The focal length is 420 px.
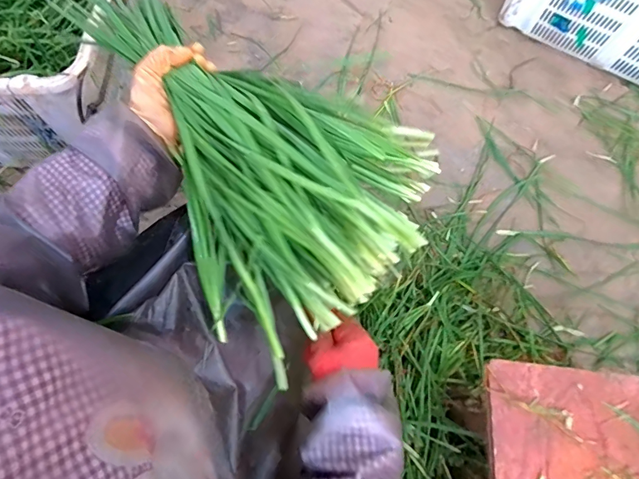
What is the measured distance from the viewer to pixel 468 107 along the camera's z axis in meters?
1.210

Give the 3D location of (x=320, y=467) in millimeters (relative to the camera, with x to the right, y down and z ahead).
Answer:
(-2, 187, 361)

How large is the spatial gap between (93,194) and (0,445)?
25.1 cm

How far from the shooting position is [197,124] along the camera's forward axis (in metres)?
0.411

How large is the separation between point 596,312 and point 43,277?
110.4cm

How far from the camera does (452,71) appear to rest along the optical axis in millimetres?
1246

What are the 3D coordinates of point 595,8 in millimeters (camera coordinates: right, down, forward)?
(695, -593, 1140)

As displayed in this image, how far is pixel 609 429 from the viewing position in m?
0.542

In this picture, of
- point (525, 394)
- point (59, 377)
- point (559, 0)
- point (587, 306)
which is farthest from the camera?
point (559, 0)

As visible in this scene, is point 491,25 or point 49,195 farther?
point 491,25

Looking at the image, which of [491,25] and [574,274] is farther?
[491,25]

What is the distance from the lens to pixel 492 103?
1218mm

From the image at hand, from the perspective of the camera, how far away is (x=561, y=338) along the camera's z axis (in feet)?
3.158

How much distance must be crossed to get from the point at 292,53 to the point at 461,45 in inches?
19.80

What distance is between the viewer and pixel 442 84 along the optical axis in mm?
1228

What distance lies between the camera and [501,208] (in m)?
1.100

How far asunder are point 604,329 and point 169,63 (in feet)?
3.411

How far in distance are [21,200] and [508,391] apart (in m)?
0.566

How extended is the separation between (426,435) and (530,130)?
0.885 meters

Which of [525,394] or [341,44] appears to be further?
[341,44]

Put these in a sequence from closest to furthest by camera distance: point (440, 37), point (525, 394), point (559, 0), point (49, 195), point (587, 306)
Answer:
1. point (49, 195)
2. point (525, 394)
3. point (587, 306)
4. point (559, 0)
5. point (440, 37)

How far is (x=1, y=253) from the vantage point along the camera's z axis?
290 millimetres

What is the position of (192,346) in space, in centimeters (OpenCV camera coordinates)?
(-12.8, 10.5, 41.3)
